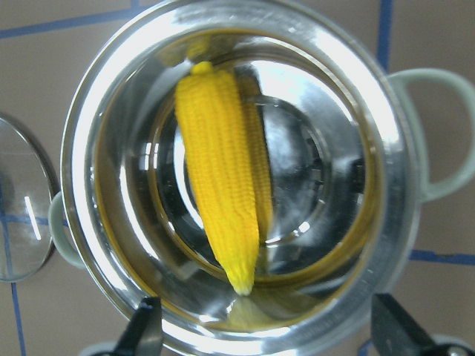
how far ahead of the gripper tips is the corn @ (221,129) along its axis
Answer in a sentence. In the gripper's forward direction, the gap from the tips to the corn @ (221,129) measures 114 mm.
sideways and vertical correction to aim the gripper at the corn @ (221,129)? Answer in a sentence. The gripper is lined up with the corn @ (221,129) once it moves 26 mm to the left and 85 mm up.
